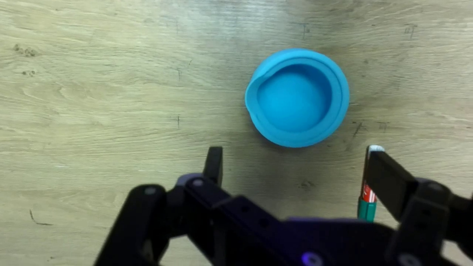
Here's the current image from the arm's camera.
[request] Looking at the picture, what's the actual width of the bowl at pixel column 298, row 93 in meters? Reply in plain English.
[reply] The true width of the bowl at pixel column 298, row 93 is 0.102 m.
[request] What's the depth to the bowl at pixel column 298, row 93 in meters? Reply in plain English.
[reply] In camera coordinates, the bowl at pixel column 298, row 93 has a depth of 0.304 m.
